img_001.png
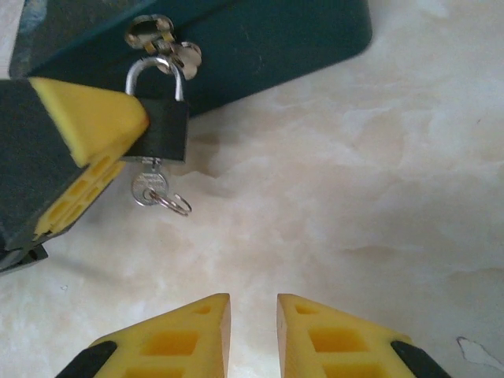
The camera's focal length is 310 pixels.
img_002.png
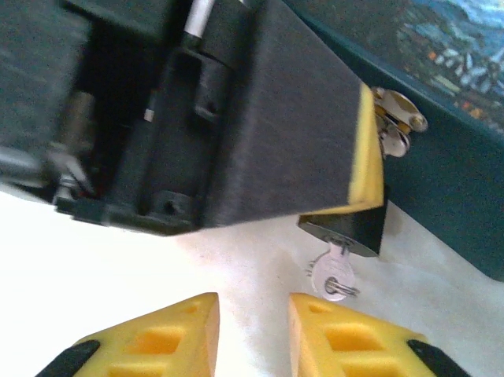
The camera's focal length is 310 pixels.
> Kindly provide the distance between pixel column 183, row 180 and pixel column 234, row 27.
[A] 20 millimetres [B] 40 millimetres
[B] 40 millimetres
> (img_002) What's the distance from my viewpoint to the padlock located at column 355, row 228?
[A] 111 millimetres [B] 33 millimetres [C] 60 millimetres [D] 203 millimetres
[A] 111 millimetres
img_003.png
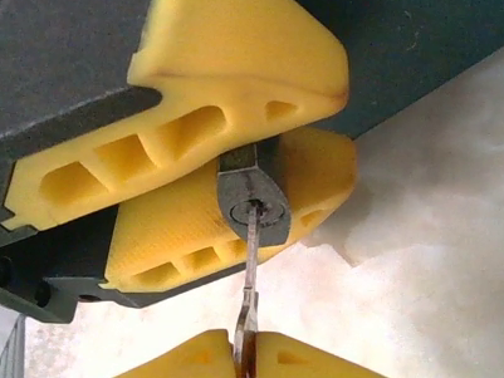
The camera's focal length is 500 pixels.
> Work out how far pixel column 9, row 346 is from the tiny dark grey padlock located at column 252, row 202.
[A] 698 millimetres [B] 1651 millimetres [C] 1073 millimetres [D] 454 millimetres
[A] 698 millimetres
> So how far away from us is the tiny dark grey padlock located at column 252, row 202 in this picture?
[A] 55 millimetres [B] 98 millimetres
[B] 98 millimetres
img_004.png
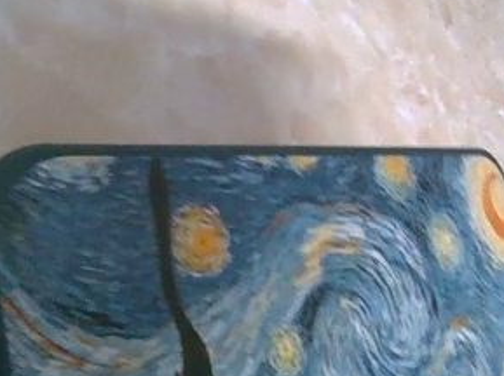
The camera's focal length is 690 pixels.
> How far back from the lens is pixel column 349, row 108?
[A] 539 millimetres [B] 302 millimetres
[B] 302 millimetres
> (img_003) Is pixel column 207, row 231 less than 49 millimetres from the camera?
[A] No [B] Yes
[A] No
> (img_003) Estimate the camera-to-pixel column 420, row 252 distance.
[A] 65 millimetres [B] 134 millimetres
[B] 134 millimetres
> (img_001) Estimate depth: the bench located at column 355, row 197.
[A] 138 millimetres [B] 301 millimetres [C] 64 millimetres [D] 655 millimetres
[A] 138 millimetres
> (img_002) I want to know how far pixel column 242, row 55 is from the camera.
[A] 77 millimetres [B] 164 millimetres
[A] 77 millimetres
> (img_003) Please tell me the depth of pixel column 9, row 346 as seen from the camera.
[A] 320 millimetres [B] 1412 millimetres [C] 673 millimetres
[C] 673 millimetres
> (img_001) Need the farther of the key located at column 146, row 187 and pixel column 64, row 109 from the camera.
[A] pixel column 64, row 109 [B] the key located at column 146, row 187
[B] the key located at column 146, row 187
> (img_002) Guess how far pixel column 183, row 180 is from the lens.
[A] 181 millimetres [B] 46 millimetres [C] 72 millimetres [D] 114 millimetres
[C] 72 millimetres
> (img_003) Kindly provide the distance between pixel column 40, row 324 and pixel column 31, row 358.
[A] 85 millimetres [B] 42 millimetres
[B] 42 millimetres
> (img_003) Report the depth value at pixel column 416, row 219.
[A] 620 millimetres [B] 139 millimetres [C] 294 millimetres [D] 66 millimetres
[B] 139 millimetres
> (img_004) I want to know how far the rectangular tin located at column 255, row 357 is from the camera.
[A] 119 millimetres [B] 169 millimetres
[A] 119 millimetres
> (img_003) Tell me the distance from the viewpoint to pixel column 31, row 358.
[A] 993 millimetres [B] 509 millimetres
[B] 509 millimetres
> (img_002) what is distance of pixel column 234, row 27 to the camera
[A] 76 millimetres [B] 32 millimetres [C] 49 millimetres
[A] 76 millimetres
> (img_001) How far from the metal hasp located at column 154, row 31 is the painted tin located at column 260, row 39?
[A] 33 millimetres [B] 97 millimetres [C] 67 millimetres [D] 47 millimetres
[D] 47 millimetres
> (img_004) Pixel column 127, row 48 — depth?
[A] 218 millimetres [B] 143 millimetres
[A] 218 millimetres
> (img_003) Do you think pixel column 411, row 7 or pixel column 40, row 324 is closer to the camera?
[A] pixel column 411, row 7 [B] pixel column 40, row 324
[A] pixel column 411, row 7
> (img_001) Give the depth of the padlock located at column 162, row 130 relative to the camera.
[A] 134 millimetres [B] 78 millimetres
[A] 134 millimetres
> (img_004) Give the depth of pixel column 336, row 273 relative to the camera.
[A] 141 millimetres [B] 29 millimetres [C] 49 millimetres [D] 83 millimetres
[A] 141 millimetres
